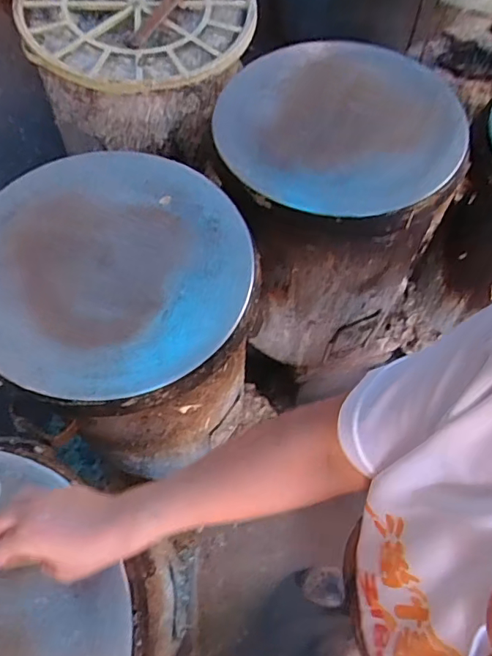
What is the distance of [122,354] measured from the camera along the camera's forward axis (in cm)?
59.5

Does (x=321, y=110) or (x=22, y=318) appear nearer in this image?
(x=22, y=318)

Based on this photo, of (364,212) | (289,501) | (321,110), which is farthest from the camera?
(321,110)

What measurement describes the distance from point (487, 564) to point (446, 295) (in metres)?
0.87

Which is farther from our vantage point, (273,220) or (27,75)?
(27,75)

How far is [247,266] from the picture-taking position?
0.68m

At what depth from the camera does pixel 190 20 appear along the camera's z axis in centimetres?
96.9

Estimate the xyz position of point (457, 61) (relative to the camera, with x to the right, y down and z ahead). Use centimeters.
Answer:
(47.9, -59.4, 122.2)

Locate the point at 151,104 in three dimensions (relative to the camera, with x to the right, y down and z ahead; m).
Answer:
(-0.159, -0.369, 0.887)

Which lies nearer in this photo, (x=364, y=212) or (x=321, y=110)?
(x=364, y=212)

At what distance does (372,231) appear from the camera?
74.0 cm

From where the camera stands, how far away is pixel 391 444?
307mm

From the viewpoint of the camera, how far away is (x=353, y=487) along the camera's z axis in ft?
1.28

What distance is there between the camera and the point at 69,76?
0.88m

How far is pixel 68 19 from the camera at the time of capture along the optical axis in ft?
3.23

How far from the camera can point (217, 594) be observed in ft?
4.07

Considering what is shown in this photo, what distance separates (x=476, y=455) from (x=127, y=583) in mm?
370

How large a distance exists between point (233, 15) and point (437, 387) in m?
0.93

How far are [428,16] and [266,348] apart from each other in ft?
2.80

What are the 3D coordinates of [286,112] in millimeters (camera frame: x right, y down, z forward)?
(61, -321, 802)

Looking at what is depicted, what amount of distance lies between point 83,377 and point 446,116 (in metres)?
0.66

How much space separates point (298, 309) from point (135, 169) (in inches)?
15.13

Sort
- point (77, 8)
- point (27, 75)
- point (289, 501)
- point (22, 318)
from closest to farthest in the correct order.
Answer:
point (289, 501) < point (22, 318) < point (77, 8) < point (27, 75)
